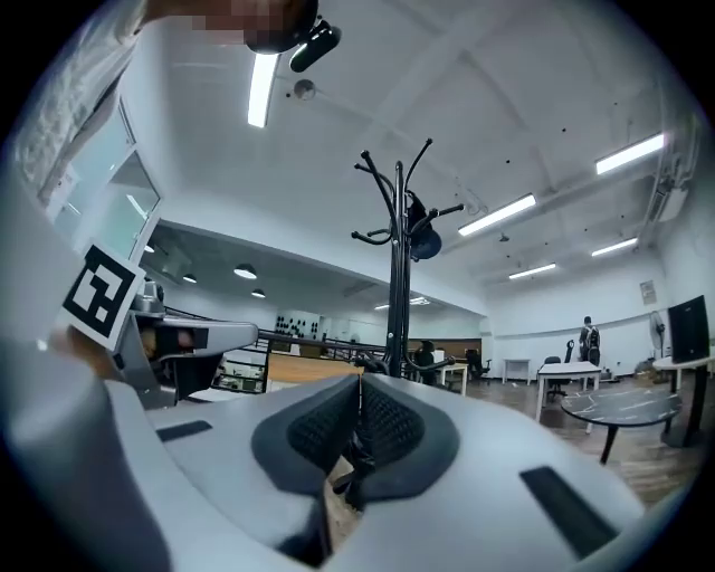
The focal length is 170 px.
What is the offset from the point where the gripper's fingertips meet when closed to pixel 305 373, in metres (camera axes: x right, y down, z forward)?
(-0.474, 0.718, 1.279)

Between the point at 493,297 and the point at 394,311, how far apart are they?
6197mm

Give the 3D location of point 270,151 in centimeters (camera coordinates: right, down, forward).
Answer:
(-135.6, -210.5, 200.2)

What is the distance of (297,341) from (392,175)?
10.683ft

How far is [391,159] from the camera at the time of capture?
2.357m

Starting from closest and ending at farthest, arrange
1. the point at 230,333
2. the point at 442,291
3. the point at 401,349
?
the point at 230,333
the point at 401,349
the point at 442,291

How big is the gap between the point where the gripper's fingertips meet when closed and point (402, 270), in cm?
35.1

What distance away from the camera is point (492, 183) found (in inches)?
87.03

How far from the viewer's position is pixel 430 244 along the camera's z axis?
1.614ft

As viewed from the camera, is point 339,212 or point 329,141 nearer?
point 329,141

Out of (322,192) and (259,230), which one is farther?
(322,192)

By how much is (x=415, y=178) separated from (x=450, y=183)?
25.68 inches

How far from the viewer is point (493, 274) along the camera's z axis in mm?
4425

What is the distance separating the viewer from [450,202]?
112.57 inches

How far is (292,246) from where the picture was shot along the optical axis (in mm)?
2354

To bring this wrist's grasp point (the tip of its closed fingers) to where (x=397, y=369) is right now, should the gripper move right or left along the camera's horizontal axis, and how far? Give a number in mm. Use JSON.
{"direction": "right", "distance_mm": 91}

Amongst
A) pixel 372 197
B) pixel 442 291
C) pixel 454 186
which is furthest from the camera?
pixel 442 291

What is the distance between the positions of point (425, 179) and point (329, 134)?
5.775 feet

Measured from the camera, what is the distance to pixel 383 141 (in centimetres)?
208.8

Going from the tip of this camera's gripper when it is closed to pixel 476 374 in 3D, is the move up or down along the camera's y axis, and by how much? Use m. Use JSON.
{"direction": "down", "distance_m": 2.654}

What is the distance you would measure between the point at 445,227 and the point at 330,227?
246.9 cm

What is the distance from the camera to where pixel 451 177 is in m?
2.376

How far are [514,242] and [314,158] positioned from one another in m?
4.603

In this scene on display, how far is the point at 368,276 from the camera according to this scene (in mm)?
2940

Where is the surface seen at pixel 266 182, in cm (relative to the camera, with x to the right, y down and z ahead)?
(-154.5, -176.0, 234.3)

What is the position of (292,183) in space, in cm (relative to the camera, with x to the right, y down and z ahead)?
(-118.1, -184.2, 259.1)
